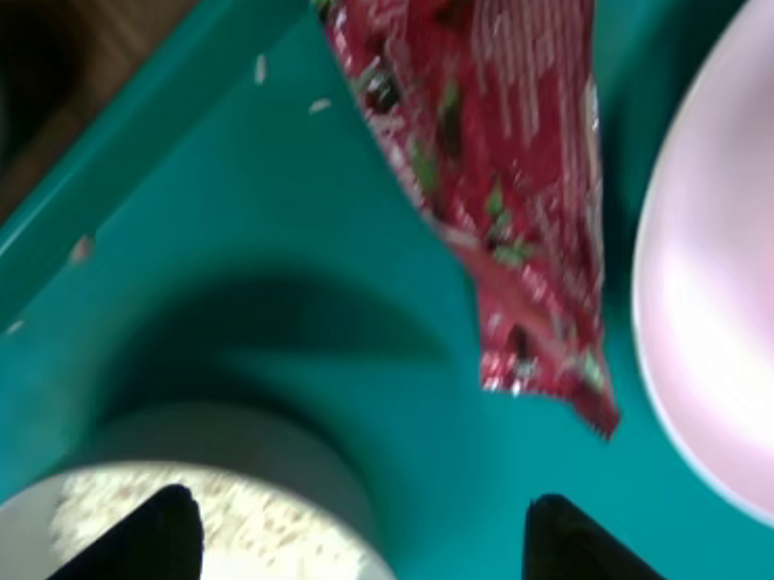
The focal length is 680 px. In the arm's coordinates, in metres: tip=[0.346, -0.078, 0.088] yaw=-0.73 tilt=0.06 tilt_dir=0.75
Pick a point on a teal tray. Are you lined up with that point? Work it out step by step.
Teal tray: at (268, 291)
Going straight down, the gripper lands at: (360, 274)
Gap right in the image ~ -0.025 m
Gap up in the image ~ -0.005 m
Image right, in the arm's axes = (cos(yaw), sin(yaw)) = (cos(-0.73), sin(-0.73)) = (0.745, -0.667)
Image up, in the arm's axes = (-sin(yaw), cos(yaw)) = (0.667, 0.745)
Move = gap right * image right + gap up * image up = -0.025 * (0.745, -0.667) + (-0.005) * (0.667, 0.745) = (-0.022, 0.013) m
Target = tip + move = (0.346, -0.078) + (-0.022, 0.013) = (0.324, -0.065) m
Length of the move = sqrt((-0.022)**2 + 0.013**2) = 0.026 m
Lined up (within 0.02 m)? 0.026 >= 0.02, so no
